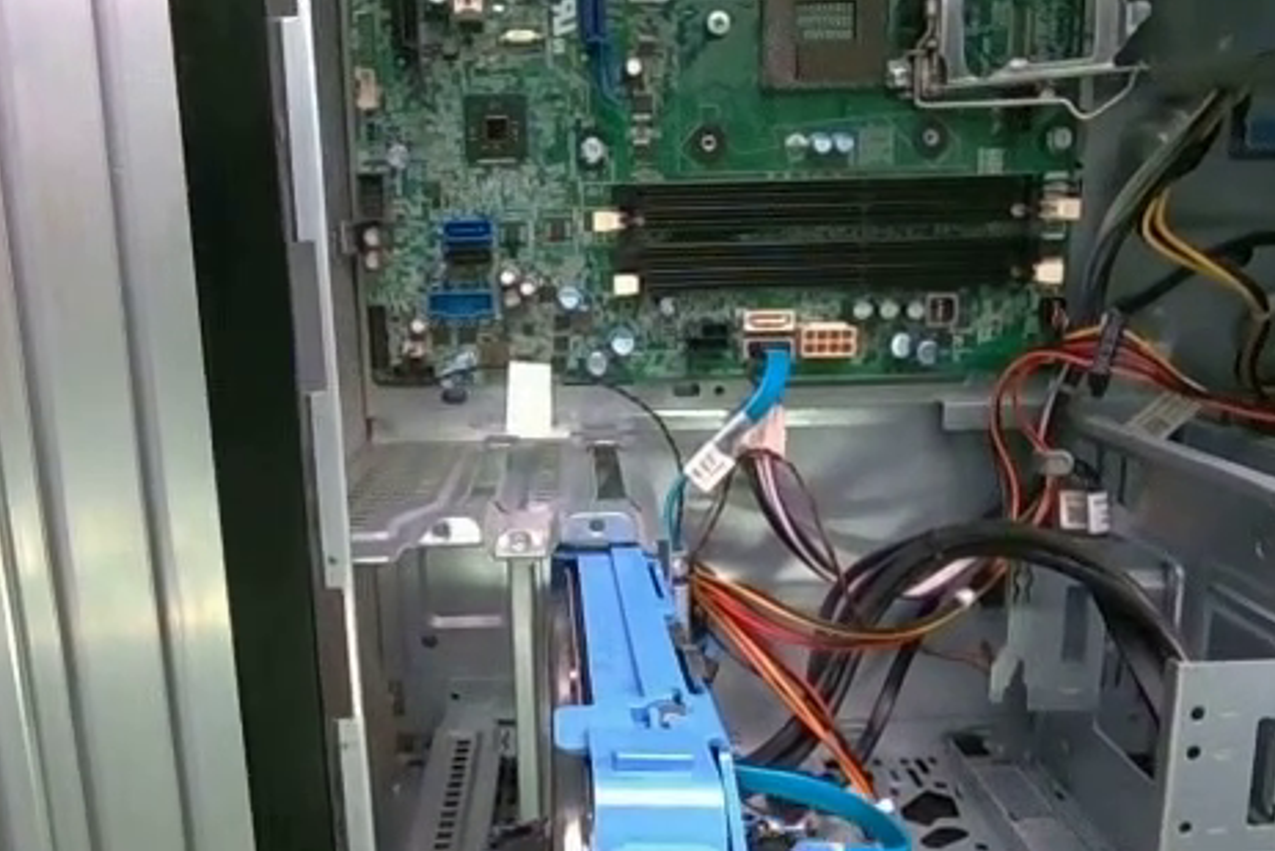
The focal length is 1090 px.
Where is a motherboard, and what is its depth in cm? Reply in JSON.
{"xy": [659, 152], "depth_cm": 36.3}
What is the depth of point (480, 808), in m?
0.36
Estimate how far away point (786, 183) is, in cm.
36.0
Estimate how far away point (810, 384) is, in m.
0.39
